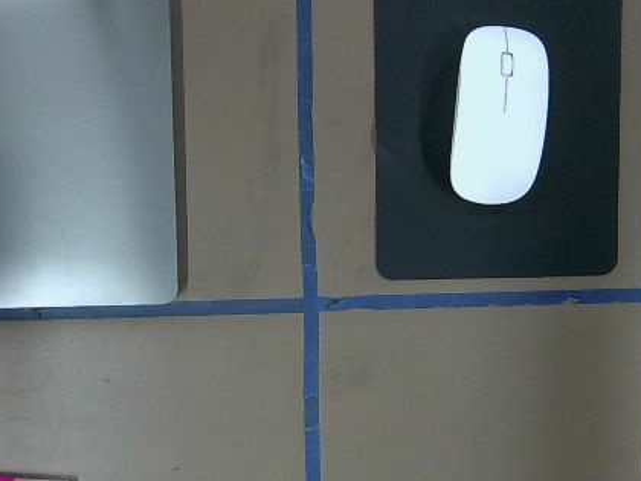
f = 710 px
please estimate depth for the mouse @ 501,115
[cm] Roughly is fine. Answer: Approximately 46 centimeters
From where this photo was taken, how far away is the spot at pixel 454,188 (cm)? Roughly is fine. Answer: Approximately 48 centimeters
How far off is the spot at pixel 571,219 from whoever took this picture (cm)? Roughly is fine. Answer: Approximately 49 centimeters
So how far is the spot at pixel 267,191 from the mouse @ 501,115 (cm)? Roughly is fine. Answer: Approximately 16 centimeters
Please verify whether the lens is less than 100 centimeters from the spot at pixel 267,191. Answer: Yes
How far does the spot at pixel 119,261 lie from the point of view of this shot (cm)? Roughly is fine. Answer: Approximately 45 centimeters
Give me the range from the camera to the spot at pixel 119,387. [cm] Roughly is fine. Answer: Approximately 46 centimeters
